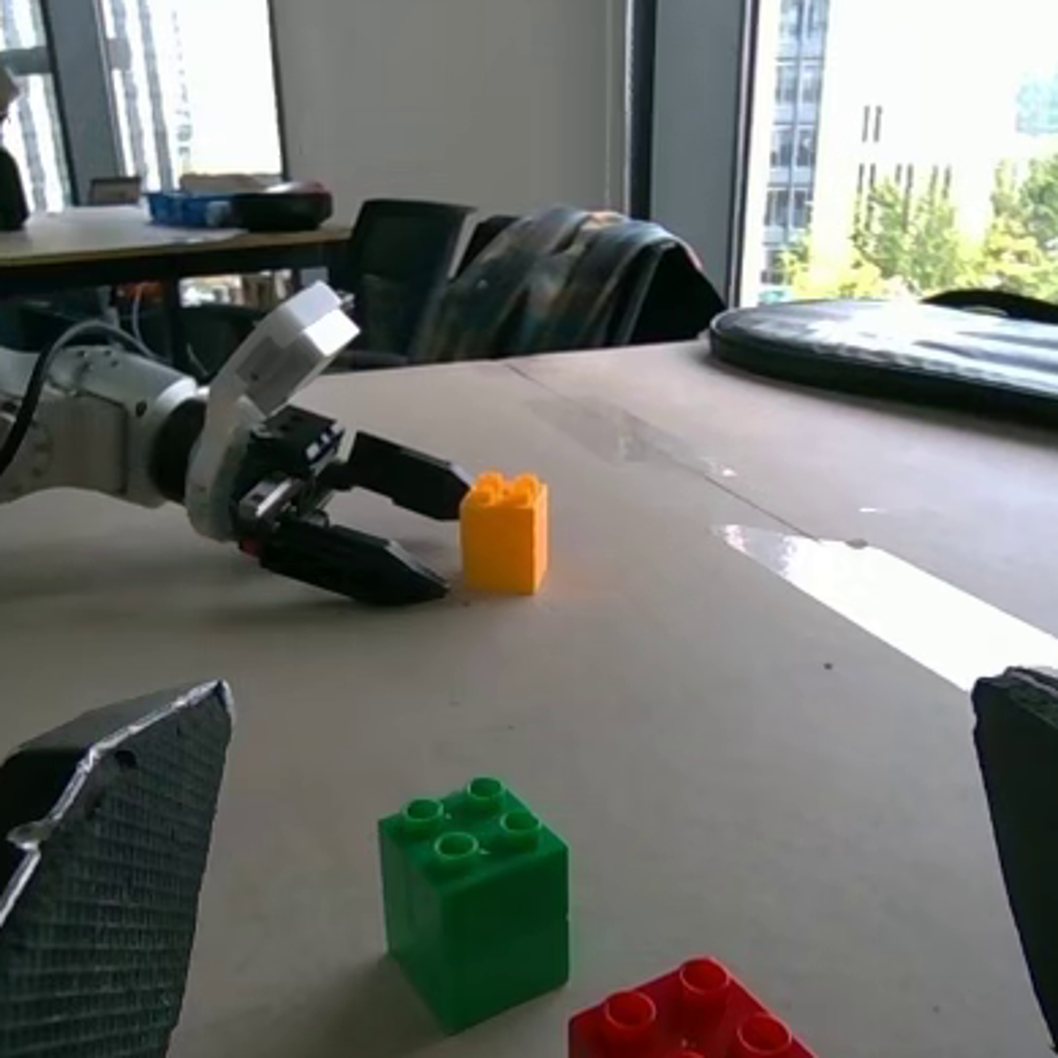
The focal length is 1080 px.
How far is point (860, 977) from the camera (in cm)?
23.2
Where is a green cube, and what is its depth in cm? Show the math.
Position in the image: (471, 901)
Edge pixels: (469, 783), (486, 1019)
Size in pixels = √((486 − 469)² + (1019 − 783)²) = 237 px
True size ≈ 5.0 cm
Depth = focal length × true size / size in pixels = 1080 × 5.0 / 237 = 22.8 cm
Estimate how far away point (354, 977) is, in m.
0.241
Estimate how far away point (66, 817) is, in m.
0.071
